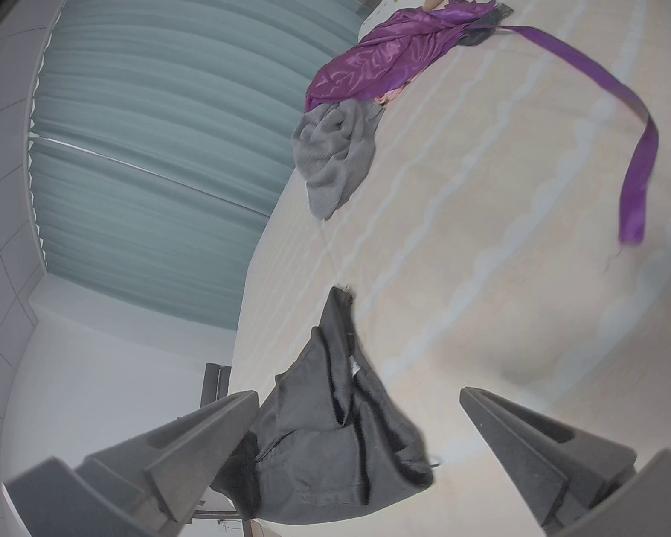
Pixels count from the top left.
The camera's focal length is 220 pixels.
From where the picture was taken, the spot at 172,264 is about 1.824 m away.
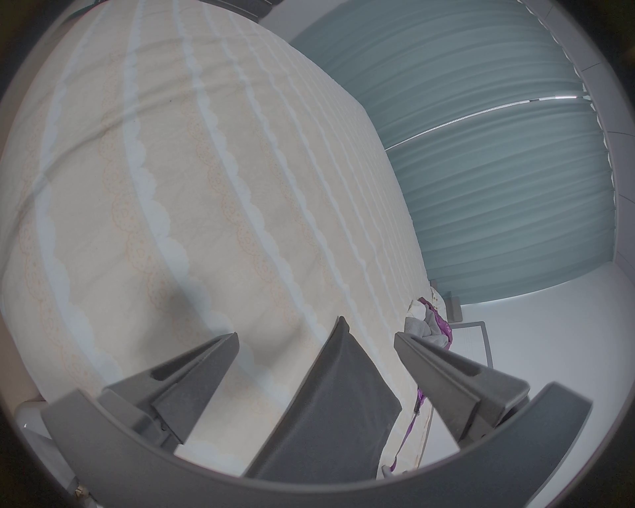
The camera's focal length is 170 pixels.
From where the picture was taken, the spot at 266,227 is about 0.160 m away.
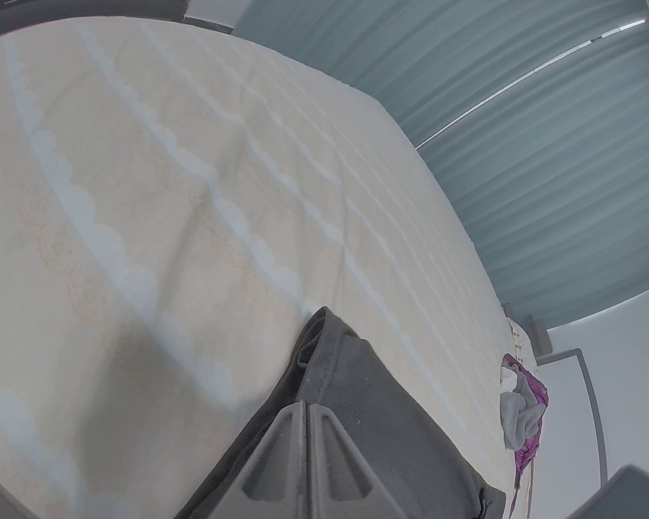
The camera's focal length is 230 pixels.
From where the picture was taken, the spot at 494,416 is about 0.398 m away.
